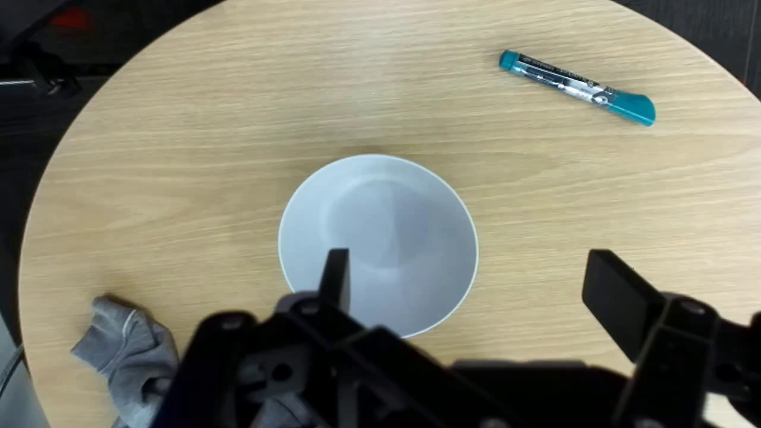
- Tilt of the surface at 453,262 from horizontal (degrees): 68
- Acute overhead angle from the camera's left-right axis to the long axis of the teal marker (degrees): 19
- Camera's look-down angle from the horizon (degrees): 70
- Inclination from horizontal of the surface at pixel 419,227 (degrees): 14
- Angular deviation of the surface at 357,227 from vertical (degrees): 82
